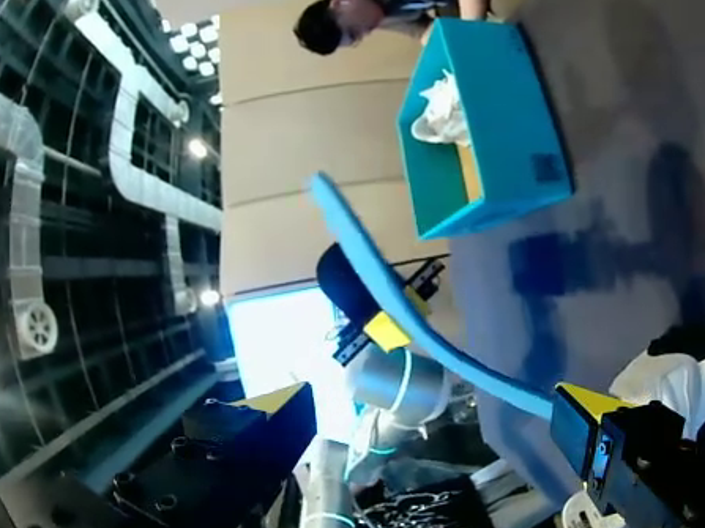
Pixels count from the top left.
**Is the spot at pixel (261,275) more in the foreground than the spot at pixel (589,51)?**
no

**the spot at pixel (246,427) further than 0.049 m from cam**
yes

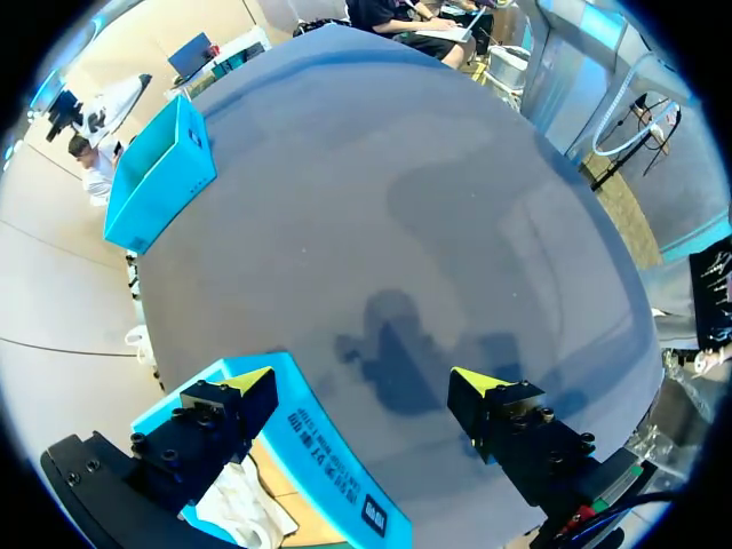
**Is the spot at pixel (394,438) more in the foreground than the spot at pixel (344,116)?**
yes

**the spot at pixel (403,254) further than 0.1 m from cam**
yes

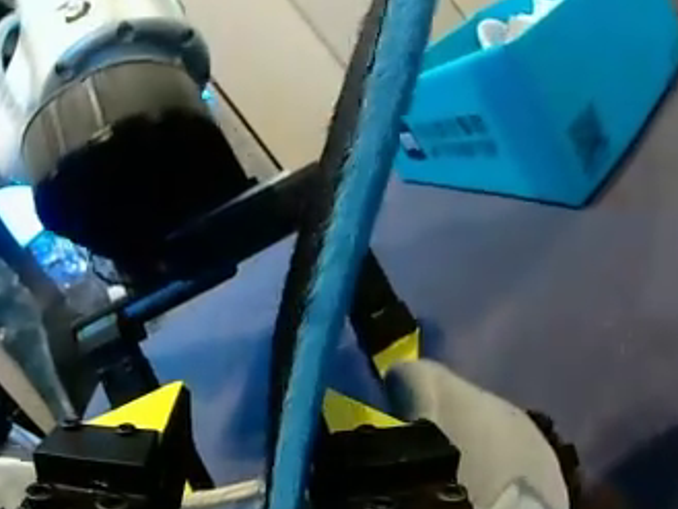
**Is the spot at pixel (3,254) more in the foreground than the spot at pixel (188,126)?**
no

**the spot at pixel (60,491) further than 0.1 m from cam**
no

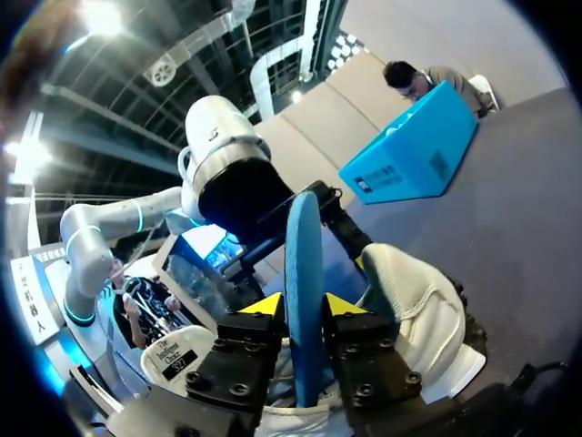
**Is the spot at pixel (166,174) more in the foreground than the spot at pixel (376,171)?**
no

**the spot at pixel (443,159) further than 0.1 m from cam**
yes

